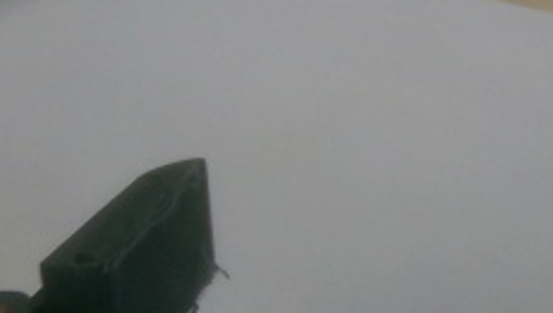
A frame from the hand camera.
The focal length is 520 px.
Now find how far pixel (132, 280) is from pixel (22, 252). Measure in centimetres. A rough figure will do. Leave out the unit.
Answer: 16
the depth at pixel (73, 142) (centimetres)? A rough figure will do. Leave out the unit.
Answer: 27
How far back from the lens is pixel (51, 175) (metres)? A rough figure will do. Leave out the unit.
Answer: 0.25
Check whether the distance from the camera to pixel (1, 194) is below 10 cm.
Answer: Nope.
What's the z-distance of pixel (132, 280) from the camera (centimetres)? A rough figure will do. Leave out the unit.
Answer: 7
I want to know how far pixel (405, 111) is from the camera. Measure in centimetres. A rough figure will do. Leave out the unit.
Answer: 28
